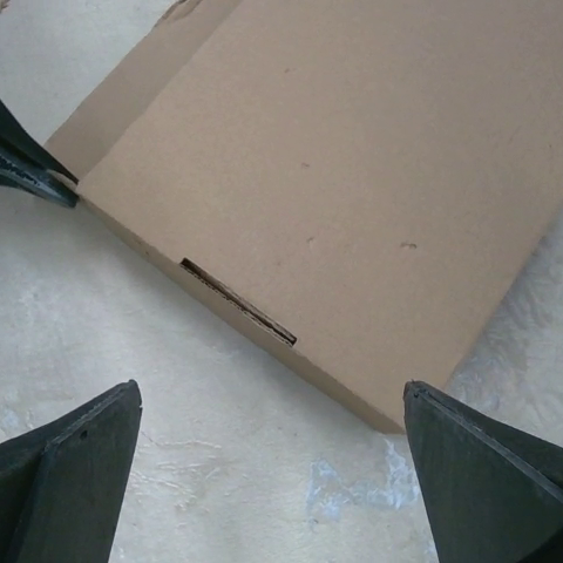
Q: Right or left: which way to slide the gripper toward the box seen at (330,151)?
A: right
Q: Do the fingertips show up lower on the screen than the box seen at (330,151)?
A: yes
